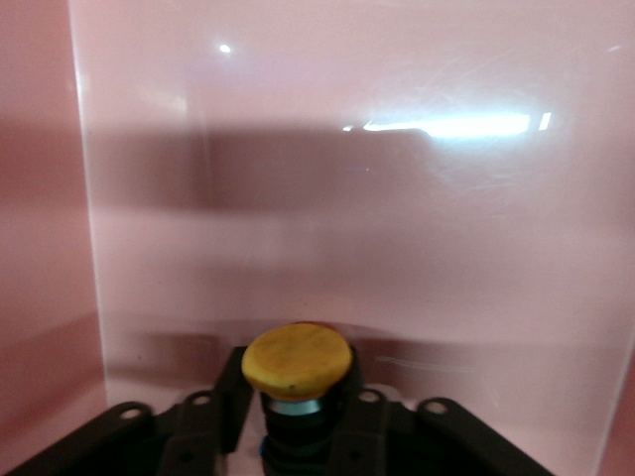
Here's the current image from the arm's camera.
### What's the range from the camera to the button located at (x=296, y=388) in cm? Tell me briefly.
It's about 12.2 centimeters away.

### I'd like the distance from the camera to the point at (x=94, y=188). (Unit: cm) Tell me briefly.
Close to 15.7 centimeters.

### Guess how far the point at (x=97, y=50) is from the lens. (Unit: cm) Tell me briefly.
Roughly 14.4 centimeters.

